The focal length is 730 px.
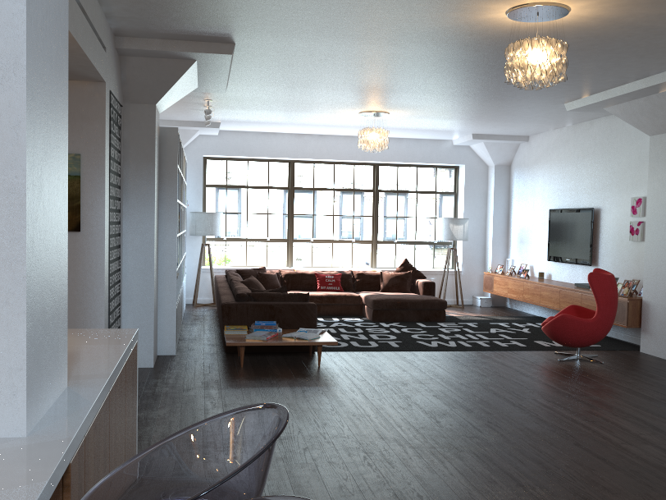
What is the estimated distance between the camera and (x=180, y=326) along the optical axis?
922 cm

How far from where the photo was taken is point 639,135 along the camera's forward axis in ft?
30.4

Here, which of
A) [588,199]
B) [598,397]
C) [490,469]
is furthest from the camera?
[588,199]

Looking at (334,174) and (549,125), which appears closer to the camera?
(549,125)

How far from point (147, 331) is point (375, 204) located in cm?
699

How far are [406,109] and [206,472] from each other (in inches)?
334

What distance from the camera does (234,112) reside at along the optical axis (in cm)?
1038

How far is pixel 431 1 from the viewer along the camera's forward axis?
16.6 feet

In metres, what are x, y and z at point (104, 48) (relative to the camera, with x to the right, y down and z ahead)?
(-1.77, -1.56, 5.66)

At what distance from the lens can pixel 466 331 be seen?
9.96 meters

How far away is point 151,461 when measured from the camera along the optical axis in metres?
1.82

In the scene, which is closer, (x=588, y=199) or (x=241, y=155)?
(x=588, y=199)

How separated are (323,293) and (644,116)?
17.2 feet

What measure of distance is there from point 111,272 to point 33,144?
14.1 feet

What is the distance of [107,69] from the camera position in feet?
19.0

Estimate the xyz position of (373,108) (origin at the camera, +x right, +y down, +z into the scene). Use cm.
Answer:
(55, -190, 982)

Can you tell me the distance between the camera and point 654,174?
8467mm

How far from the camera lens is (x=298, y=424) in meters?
5.19

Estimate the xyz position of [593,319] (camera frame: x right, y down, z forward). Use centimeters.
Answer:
(277, 74, 775)

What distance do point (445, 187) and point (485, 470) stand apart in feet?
31.9

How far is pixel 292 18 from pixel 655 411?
4.21 metres

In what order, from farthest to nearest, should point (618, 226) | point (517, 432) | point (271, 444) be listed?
1. point (618, 226)
2. point (517, 432)
3. point (271, 444)

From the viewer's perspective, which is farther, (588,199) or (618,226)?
(588,199)
